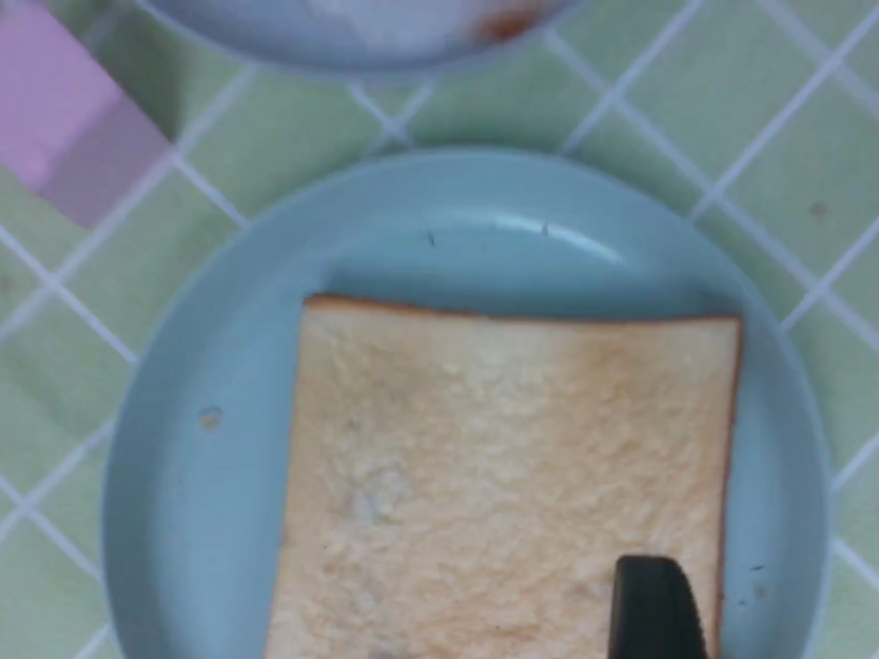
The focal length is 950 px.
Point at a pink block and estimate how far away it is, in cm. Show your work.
Location: (24, 85)
Edges: (0, 160), (98, 65)
Size in pixels = sqrt((98 - 0)^2 + (160 - 65)^2) = 136 px
Physical size: about 3.5 cm
Distance = focal length * physical size / size in pixels = 950 * 3.5 / 136 = 24.4 cm
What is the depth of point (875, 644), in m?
0.268
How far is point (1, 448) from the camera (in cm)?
27.3
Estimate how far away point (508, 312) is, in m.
0.275
